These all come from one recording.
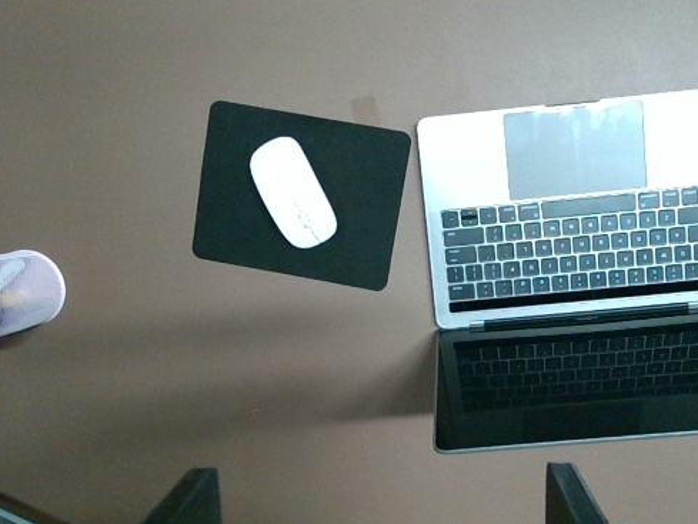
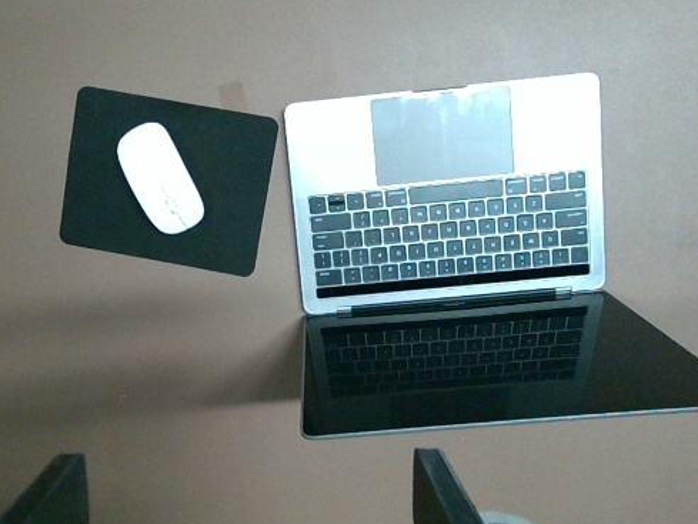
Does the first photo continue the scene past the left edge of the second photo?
Yes
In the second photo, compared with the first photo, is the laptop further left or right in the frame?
Left
